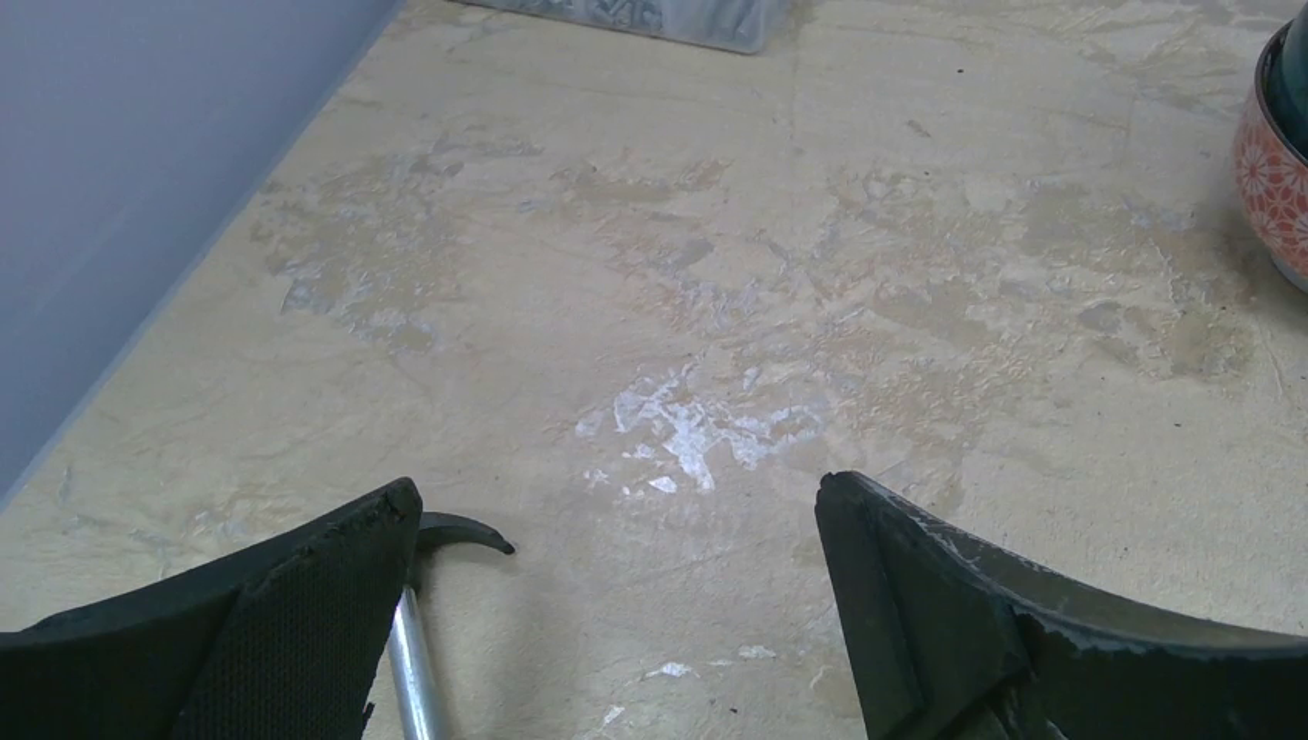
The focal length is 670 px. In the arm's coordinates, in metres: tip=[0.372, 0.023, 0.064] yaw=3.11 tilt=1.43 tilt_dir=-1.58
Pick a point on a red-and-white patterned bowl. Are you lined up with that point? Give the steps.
Red-and-white patterned bowl: at (1268, 162)
Going straight down, the gripper lands at: (655, 562)
Error right in the image ≈ 0.178 m
Error up in the image ≈ 0.091 m
Image right, in the arm's axes = (cos(yaw), sin(yaw)) = (cos(3.11), sin(3.11)) = (-1.000, 0.032)
Image up, in the arm's axes = (-sin(yaw), cos(yaw)) = (-0.032, -1.000)
Move = error right × image right + error up × image up = 0.178 × (-1.000, 0.032) + 0.091 × (-0.032, -1.000) = (-0.181, -0.085) m
Goal = tip + move = (0.372, 0.023) + (-0.181, -0.085) = (0.191, -0.062) m
Length of the move = √((-0.181)² + (-0.085)²) = 0.200 m
Lined up (within 0.02 m)? 0.200 ≥ 0.02, so no
